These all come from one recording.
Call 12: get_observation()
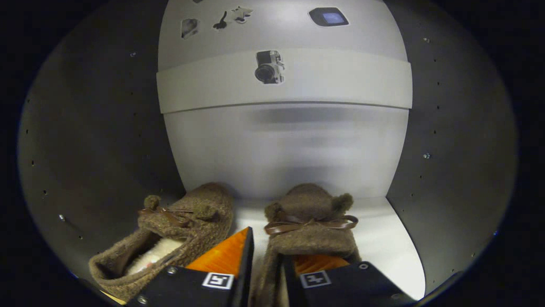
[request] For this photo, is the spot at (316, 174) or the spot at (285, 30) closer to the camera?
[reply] the spot at (285, 30)
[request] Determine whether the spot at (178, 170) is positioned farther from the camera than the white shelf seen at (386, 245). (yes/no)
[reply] yes
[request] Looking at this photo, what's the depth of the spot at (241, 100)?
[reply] 186 millimetres
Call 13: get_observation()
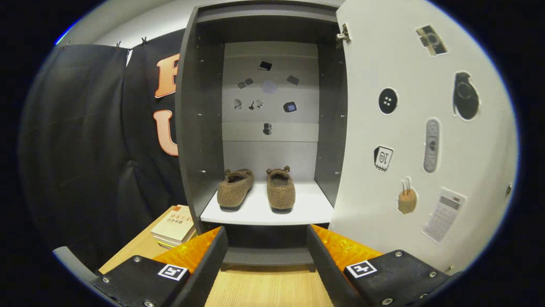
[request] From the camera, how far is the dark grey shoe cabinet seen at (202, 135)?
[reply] 420 millimetres
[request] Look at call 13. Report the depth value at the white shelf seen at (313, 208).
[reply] 428 millimetres
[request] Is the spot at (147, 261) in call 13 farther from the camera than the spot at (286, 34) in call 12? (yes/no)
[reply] no
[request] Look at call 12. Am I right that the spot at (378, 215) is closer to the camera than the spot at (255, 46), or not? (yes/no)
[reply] no
